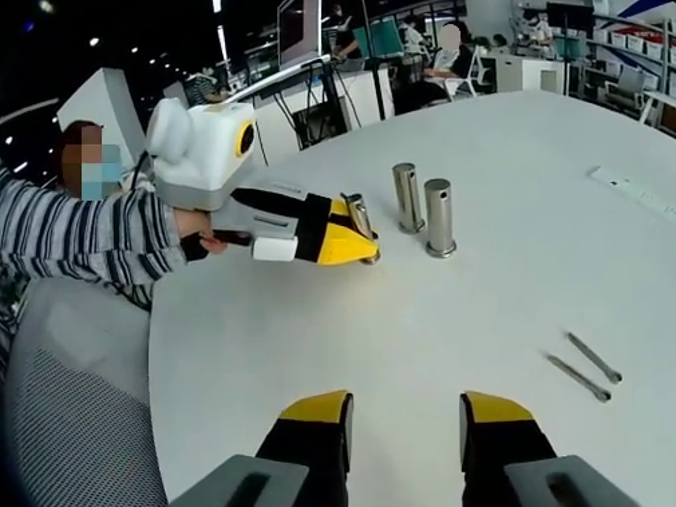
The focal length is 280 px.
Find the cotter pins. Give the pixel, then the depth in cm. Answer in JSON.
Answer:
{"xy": [595, 359], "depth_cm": 11.4}

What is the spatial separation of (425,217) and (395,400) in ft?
0.60

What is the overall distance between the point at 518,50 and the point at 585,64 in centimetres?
122.5

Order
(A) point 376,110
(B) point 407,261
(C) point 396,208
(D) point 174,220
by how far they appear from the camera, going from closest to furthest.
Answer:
(D) point 174,220
(B) point 407,261
(C) point 396,208
(A) point 376,110

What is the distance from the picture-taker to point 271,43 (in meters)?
3.61

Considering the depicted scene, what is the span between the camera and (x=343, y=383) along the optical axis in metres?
0.17

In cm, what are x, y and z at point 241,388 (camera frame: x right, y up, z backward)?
(-7.5, -9.7, -18.5)

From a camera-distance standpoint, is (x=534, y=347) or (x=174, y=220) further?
(x=174, y=220)

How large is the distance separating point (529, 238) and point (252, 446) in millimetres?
275

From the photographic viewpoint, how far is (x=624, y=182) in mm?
224

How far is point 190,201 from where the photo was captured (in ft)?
0.57

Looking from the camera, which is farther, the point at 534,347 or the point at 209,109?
the point at 209,109

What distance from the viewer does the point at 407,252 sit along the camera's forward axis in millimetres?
241

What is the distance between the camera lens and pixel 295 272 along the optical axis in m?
0.26

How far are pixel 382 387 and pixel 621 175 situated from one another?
427mm

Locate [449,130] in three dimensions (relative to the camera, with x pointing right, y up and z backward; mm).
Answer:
(192, 229, -453)

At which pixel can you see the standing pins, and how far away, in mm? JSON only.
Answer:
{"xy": [407, 198], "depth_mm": 237}

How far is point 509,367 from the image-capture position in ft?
0.45

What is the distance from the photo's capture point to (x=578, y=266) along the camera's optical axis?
169 mm
